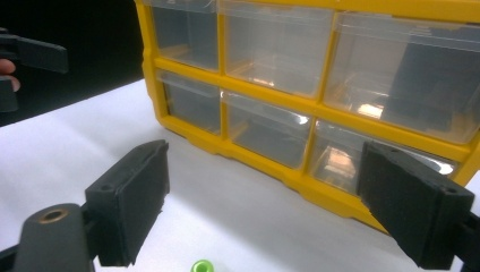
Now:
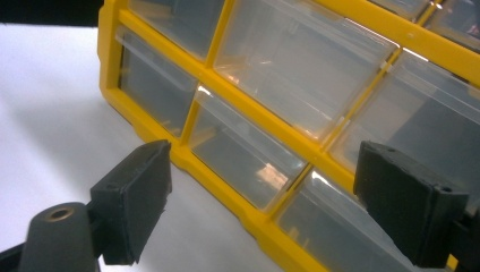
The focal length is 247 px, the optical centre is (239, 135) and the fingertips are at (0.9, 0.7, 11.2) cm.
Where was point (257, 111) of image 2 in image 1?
[264, 92]
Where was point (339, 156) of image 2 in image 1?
[332, 103]
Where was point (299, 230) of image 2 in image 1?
[334, 176]
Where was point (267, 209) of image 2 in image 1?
[301, 166]
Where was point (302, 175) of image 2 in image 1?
[312, 127]
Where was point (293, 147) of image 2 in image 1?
[297, 109]
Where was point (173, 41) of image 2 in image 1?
[195, 66]
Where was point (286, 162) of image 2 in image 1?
[297, 122]
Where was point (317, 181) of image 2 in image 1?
[322, 127]
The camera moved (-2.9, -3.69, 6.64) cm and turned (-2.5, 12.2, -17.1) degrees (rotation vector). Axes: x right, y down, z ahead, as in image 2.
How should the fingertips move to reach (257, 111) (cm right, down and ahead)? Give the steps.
In image 1: (264, 92)
Lens distortion: small
Without the rotation = (264, 92) rotated by (2.5, -12.2, 17.1) degrees = (225, 83)
Disparity in x = 225 - 257 = -32 px
Pixels from centre = 225 - 239 = -14 px
Depth = (focal length × move right - pixels from centre × move ahead) / disparity = (247 × (-2.9) - (-14) × 6.64) / (-32) = (-716.3 - (-92.96)) / (-32) = -623.34 / (-32) = 19.5 cm
Right of the camera = (x - centre x) × depth / focal length = (257 - 239) × 19.5 / 247 = 1.4 cm
Down from the camera = (y - centre y) × depth / focal length = (111 - 135) × 19.5 / 247 = -1.9 cm
From the fingertips = (right, down, depth) - fingertips = (1.4, -1.9, 19.5) - (0.9, 0.7, 11.2) = (0.5, -2.6, 8.3) cm
Is that point where the fingertips would close? no
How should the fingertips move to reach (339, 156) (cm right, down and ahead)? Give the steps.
In image 1: (332, 103)
Lens distortion: small
Without the rotation = (332, 103) rotated by (2.5, -12.2, 17.1) degrees = (283, 114)
Disparity in x = 283 - 339 = -56 px
Pixels from centre = 283 - 239 = 44 px
Depth = (focal length × move right - pixels from centre × move ahead) / disparity = (247 × (-2.9) - 44 × 6.64) / (-56) = (-716.3 - 292.16) / (-56) = -1008.46 / (-56) = 18.0 cm
Right of the camera = (x - centre x) × depth / focal length = (339 - 239) × 18.0 / 247 = 7.3 cm
Down from the camera = (y - centre y) × depth / focal length = (156 - 135) × 18.0 / 247 = 1.5 cm
From the fingertips = (right, down, depth) - fingertips = (7.3, 1.5, 18.0) - (0.9, 0.7, 11.2) = (6.4, 0.8, 6.8) cm
Is that point where the fingertips would close? no
